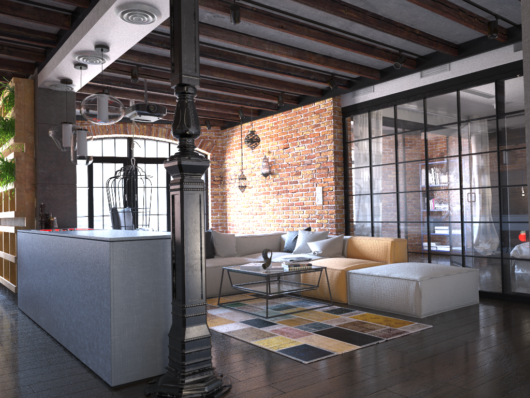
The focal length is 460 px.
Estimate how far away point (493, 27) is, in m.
4.161
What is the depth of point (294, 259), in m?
4.604
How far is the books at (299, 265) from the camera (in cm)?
460.7
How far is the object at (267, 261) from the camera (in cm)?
429.3
